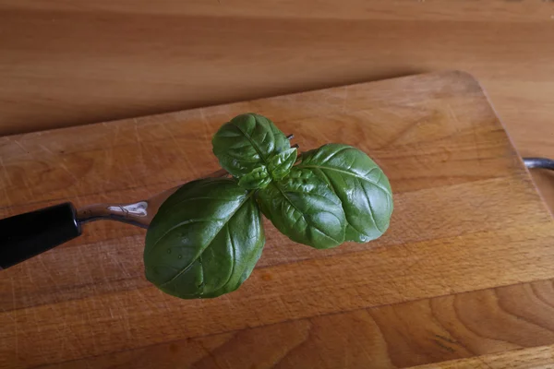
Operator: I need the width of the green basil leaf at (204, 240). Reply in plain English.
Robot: Something like 49 mm.
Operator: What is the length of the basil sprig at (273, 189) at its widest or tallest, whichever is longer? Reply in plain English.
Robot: Somewhere around 111 mm.
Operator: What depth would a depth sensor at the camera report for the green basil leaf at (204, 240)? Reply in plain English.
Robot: Roughly 418 mm.
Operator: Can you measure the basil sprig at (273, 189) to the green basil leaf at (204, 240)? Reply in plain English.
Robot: I'd say 40 mm.
